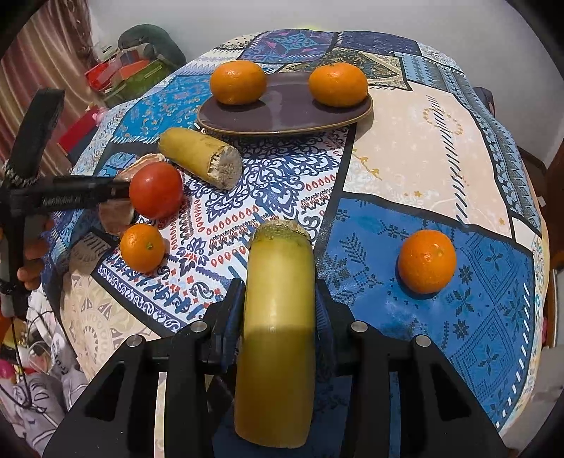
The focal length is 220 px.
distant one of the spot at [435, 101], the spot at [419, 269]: spot at [435, 101]
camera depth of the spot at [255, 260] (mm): 106
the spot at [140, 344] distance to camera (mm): 62
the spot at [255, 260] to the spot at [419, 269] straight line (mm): 87
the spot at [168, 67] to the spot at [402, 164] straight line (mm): 1718
